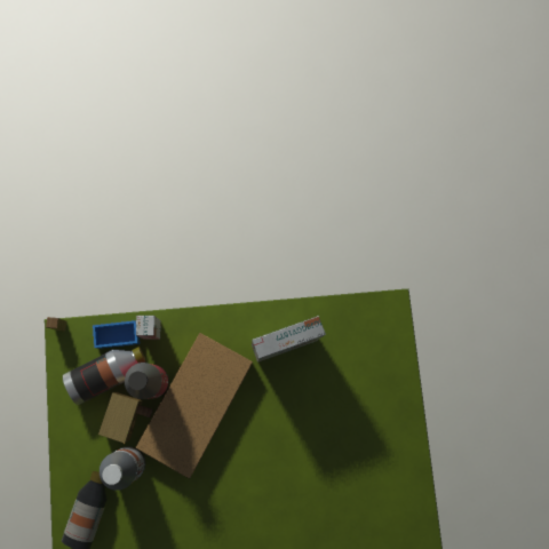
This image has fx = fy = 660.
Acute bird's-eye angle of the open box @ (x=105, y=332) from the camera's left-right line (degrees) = 7 degrees
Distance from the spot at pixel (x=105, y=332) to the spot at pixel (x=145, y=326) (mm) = 122 mm
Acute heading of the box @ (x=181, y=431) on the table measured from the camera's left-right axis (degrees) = 62 degrees
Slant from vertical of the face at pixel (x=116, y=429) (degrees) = 90 degrees
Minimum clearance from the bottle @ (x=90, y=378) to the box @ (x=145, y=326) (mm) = 17 mm
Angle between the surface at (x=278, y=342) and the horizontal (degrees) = 1 degree
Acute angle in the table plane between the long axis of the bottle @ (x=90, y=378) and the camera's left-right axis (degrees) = 27 degrees
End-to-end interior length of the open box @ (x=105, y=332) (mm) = 72 mm
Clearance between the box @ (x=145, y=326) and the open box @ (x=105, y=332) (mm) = 7 mm
